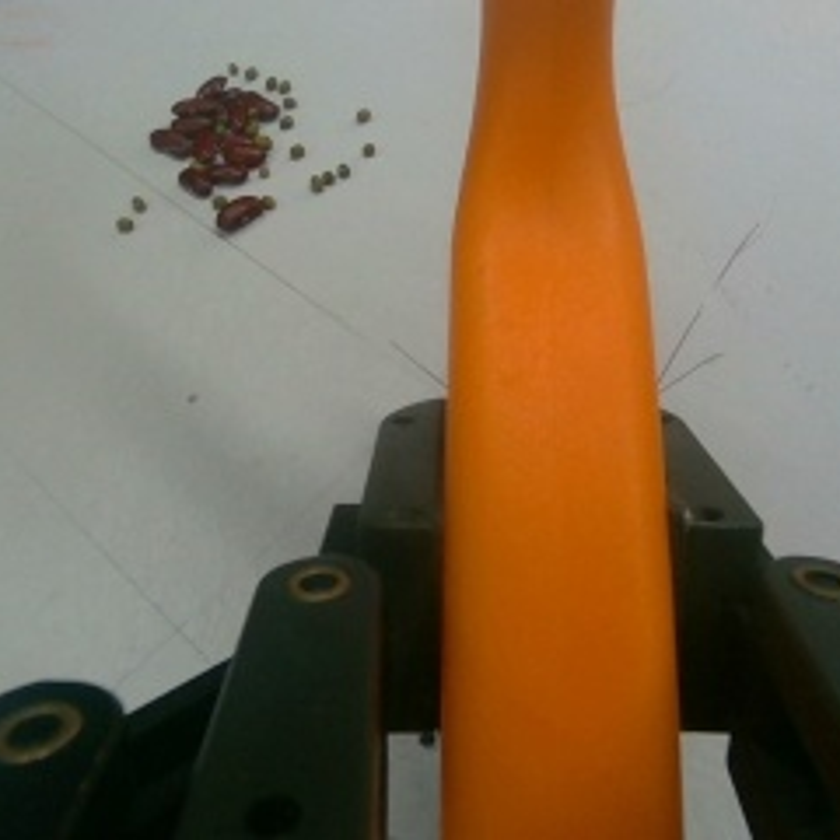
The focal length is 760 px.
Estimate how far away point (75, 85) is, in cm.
29.6
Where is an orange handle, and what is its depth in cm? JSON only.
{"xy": [558, 614], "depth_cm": 7.3}
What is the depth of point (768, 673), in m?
0.068
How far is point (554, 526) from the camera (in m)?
0.076
